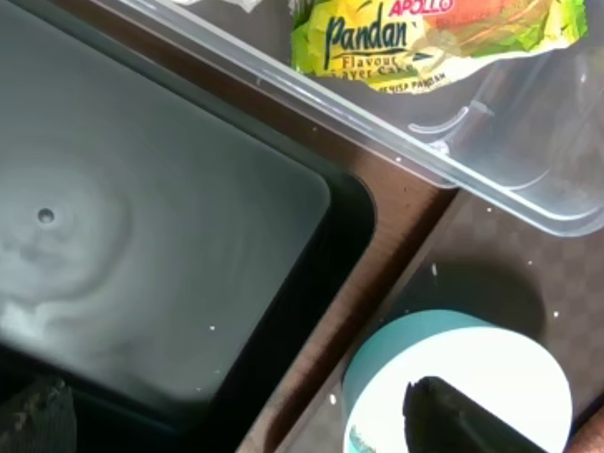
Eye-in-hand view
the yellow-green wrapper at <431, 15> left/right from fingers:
9.1 cm to the right
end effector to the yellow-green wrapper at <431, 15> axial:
19.5 cm
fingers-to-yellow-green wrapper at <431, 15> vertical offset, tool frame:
4.5 cm up
